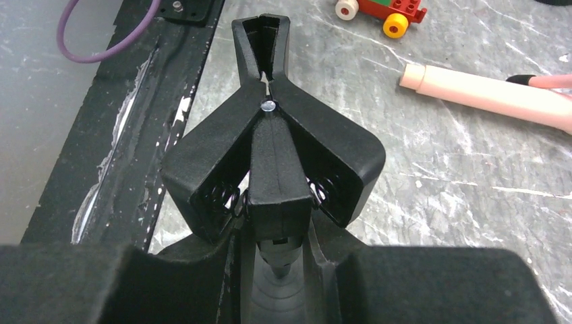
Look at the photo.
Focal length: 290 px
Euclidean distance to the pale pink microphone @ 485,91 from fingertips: 27.7 cm.
